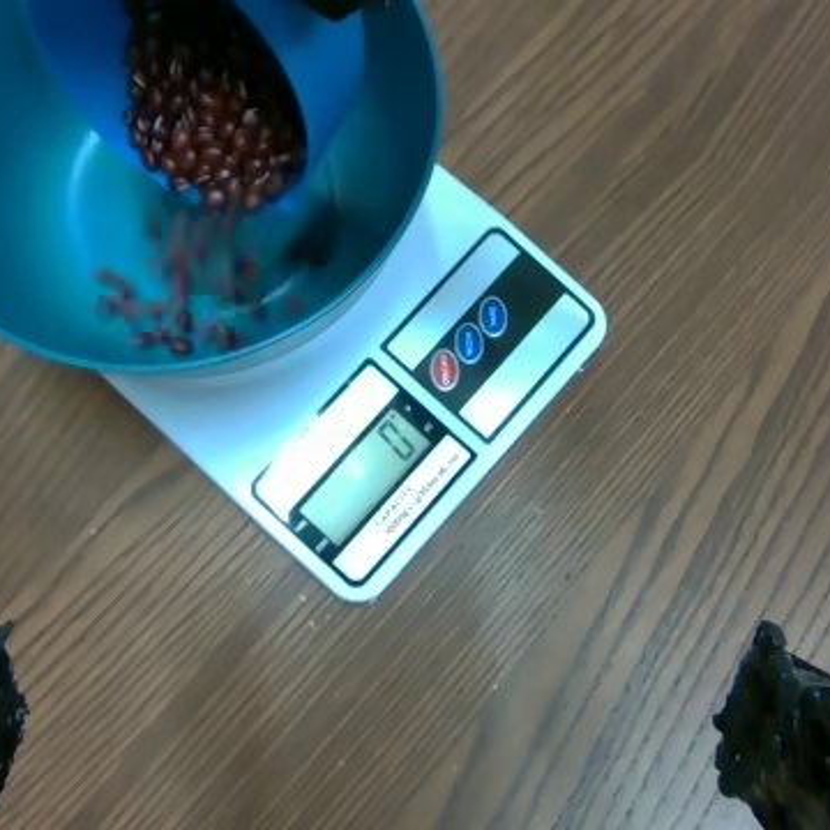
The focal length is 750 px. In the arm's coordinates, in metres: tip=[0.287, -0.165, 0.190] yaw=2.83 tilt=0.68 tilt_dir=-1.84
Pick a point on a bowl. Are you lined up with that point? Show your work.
Bowl: at (26, 206)
Going straight down, the gripper lands at: (399, 619)
Gap right in the image ≈ -0.135 m
Gap up in the image ≈ 0.146 m
Image right, in the arm's axes = (cos(yaw), sin(yaw)) = (cos(2.83), sin(2.83)) = (-0.952, 0.307)
Image up, in the arm's axes = (-sin(yaw), cos(yaw)) = (-0.307, -0.952)
Move = gap right · image right + gap up · image up = -0.135 · (-0.952, 0.307) + 0.146 · (-0.307, -0.952) = (0.084, -0.180) m
New position = tip + move = (0.287, -0.165) + (0.084, -0.180) = (0.371, -0.345) m
Length of the move = √(0.084² + (-0.180)²) = 0.199 m
Lined up (within 0.02 m)? 0.199 ≥ 0.02, so no
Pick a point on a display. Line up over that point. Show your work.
Display: at (349, 494)
Going straight down, the gripper lands at: (399, 619)
Gap right in the image ≈ -0.018 m
Gap up in the image ≈ 0.046 m
Image right, in the arm's axes = (cos(yaw), sin(yaw)) = (cos(2.83), sin(2.83)) = (-0.952, 0.307)
Image up, in the arm's axes = (-sin(yaw), cos(yaw)) = (-0.307, -0.952)
Move = gap right · image right + gap up · image up = -0.018 · (-0.952, 0.307) + 0.046 · (-0.307, -0.952) = (0.003, -0.049) m
New position = tip + move = (0.287, -0.165) + (0.003, -0.049) = (0.290, -0.214) m
Length of the move = √(0.003² + (-0.049)²) = 0.049 m
Lined up before moving (within 0.02 m)? 0.049 ≥ 0.02, so no
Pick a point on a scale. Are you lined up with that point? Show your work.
Scale: at (349, 436)
Going straight down, the gripper lands at: (399, 619)
Gap right in the image ≈ -0.019 m
Gap up in the image ≈ 0.068 m
Image right, in the arm's axes = (cos(yaw), sin(yaw)) = (cos(2.83), sin(2.83)) = (-0.952, 0.307)
Image up, in the arm's axes = (-sin(yaw), cos(yaw)) = (-0.307, -0.952)
Move = gap right · image right + gap up · image up = -0.019 · (-0.952, 0.307) + 0.068 · (-0.307, -0.952) = (-0.003, -0.071) m
New position = tip + move = (0.287, -0.165) + (-0.003, -0.071) = (0.284, -0.236) m
Length of the move = √((-0.003)² + (-0.071)²) = 0.071 m
Lined up (within 0.02 m)? 0.071 ≥ 0.02, so no
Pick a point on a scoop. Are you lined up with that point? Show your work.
Scoop: at (307, 38)
Going straight down, the gripper lands at: (399, 619)
Gap right in the image ≈ -0.021 m
Gap up in the image ≈ 0.143 m
Image right, in the arm's axes = (cos(yaw), sin(yaw)) = (cos(2.83), sin(2.83)) = (-0.952, 0.307)
Image up, in the arm's axes = (-sin(yaw), cos(yaw)) = (-0.307, -0.952)
Move = gap right · image right + gap up · image up = -0.021 · (-0.952, 0.307) + 0.143 · (-0.307, -0.952) = (-0.024, -0.143) m
New position = tip + move = (0.287, -0.165) + (-0.024, -0.143) = (0.263, -0.308) m
Length of the move = √((-0.024)² + (-0.143)²) = 0.145 m
Lined up (within 0.02 m)? 0.145 ≥ 0.02, so no
